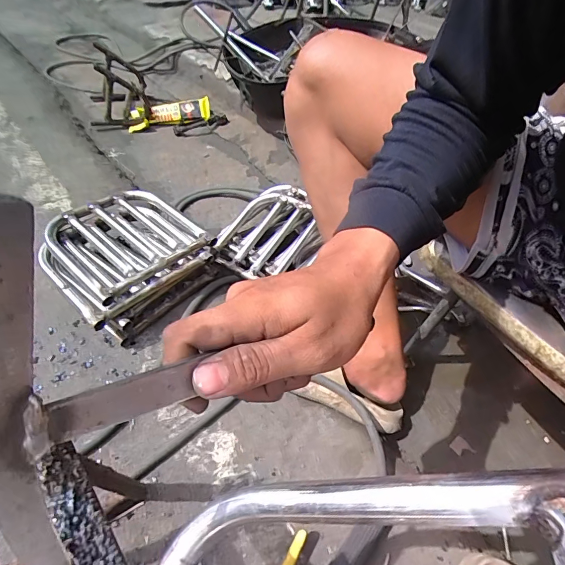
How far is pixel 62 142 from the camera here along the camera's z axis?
1.139 metres

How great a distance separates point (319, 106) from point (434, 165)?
0.219m

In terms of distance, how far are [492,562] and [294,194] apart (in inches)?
30.20

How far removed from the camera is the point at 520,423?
2.280 ft

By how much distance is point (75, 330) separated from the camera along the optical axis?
676mm

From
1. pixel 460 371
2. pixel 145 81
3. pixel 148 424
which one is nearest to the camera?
pixel 148 424

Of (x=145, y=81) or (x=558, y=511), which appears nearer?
(x=558, y=511)

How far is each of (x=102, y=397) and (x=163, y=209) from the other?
0.691m

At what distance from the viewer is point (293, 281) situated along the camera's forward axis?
0.746ft

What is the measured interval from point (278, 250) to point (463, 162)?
593 millimetres

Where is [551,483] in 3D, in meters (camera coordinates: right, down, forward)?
(0.112, 0.083, 0.155)

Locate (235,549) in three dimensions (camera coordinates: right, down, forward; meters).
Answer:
(-0.059, 0.338, 0.474)

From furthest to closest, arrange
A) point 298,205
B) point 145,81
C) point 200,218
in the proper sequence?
point 145,81
point 200,218
point 298,205

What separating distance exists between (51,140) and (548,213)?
1290 mm

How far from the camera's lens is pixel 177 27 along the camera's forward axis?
1.668 meters

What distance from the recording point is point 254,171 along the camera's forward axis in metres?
1.194

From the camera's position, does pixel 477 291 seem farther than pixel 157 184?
No

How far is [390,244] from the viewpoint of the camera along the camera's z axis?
261 mm

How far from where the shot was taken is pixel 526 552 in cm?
55.3

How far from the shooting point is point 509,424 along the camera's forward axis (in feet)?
2.265

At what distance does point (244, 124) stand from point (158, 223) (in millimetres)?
722

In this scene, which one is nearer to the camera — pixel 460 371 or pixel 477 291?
pixel 477 291

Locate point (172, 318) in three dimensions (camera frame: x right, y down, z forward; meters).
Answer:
(-0.210, 0.069, 0.717)
